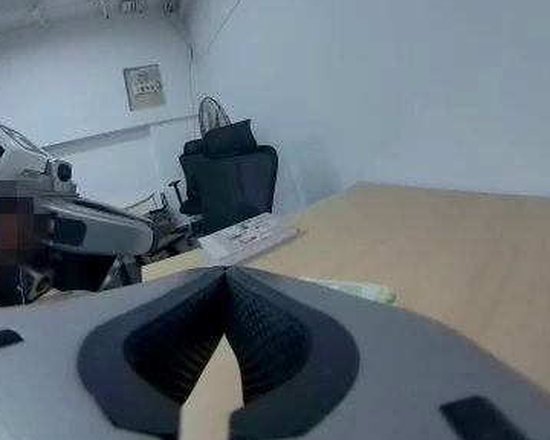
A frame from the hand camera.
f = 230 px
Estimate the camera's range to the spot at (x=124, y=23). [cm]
around 177.5 cm
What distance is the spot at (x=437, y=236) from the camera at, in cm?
around 56.3 cm
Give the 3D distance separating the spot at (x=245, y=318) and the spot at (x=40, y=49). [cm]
around 352.6 cm
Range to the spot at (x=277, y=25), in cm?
around 109.6 cm
